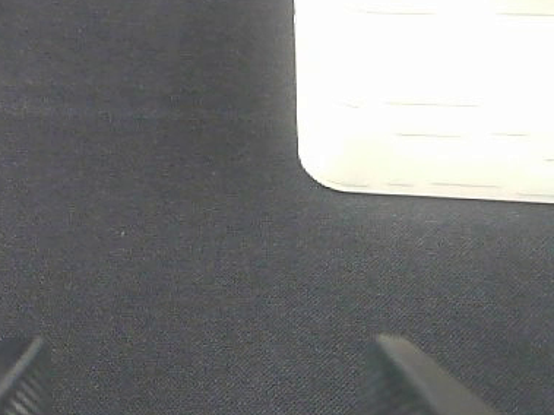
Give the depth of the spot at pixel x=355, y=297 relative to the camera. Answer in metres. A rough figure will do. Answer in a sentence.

The estimated depth of the spot at pixel x=355, y=297 from the camera is 0.40 m.

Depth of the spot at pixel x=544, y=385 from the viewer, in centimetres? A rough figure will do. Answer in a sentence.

The range from the camera to the spot at pixel x=544, y=385 is 38 cm.

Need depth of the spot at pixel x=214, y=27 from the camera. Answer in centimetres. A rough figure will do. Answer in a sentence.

The range from the camera to the spot at pixel x=214, y=27 is 53 cm.

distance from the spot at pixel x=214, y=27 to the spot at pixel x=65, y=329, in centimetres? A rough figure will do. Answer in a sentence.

distance from the spot at pixel x=214, y=27 to the spot at pixel x=65, y=329 is roughly 26 cm

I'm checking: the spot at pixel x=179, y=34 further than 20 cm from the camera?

Yep.

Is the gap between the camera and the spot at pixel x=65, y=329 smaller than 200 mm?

Nope.

